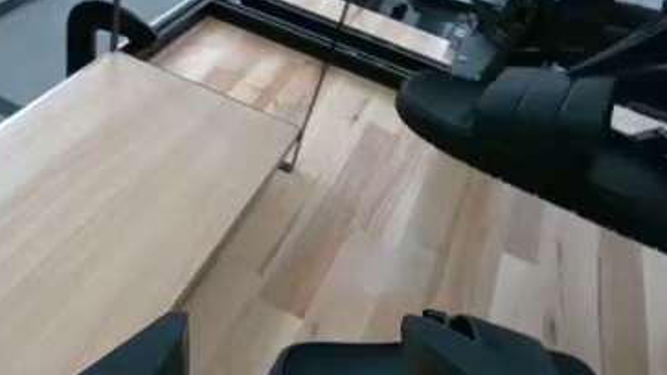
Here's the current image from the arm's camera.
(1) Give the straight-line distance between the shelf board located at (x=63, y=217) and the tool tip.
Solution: About 34.6 cm straight-line.
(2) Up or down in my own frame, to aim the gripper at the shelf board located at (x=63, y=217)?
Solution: Move down.
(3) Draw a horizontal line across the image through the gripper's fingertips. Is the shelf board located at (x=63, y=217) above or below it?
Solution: The shelf board located at (x=63, y=217) appears above the gripper's fingertips in the image.
